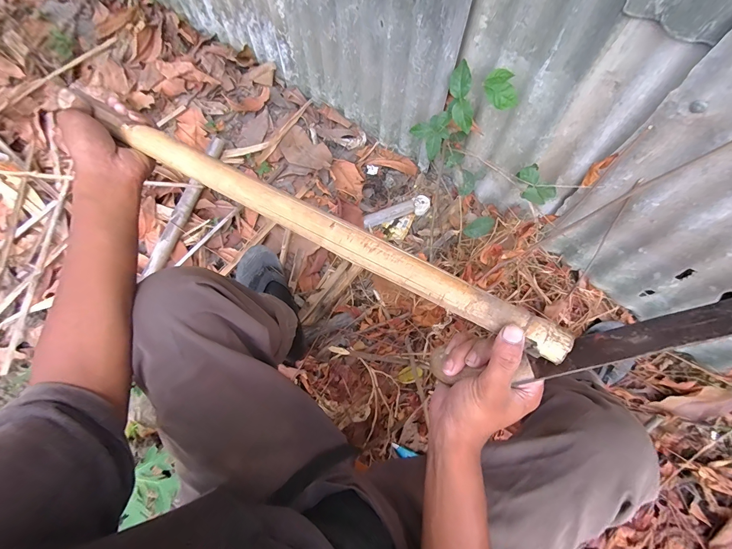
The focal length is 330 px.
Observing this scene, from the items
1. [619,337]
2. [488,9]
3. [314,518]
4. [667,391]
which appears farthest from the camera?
[667,391]

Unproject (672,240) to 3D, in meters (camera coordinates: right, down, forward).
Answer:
(0.587, -0.066, 0.627)

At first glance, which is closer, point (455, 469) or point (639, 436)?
point (455, 469)

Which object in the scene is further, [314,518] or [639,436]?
[314,518]

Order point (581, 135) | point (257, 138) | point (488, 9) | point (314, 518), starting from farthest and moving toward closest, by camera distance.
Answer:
1. point (257, 138)
2. point (581, 135)
3. point (488, 9)
4. point (314, 518)

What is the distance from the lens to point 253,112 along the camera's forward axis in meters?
1.087

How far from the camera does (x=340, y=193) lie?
927mm

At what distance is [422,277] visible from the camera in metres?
0.285

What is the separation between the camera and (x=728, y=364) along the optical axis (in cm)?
68.2

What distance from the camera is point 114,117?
378 millimetres

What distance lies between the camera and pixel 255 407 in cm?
39.3

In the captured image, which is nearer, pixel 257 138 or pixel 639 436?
pixel 639 436

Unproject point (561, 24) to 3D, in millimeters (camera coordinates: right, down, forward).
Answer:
(313, -401, 524)

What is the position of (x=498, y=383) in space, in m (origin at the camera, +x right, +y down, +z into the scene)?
(0.105, 0.087, 0.260)

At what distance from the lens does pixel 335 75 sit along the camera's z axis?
93.7 centimetres

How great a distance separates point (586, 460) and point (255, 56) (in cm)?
137.1

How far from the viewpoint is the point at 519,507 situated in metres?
0.352

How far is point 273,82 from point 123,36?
62.8 centimetres

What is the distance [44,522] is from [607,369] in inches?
36.85

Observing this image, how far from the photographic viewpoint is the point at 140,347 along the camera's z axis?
0.336 m

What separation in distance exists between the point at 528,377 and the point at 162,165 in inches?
43.64

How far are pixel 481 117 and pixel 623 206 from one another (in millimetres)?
343

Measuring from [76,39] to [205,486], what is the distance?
161.6cm
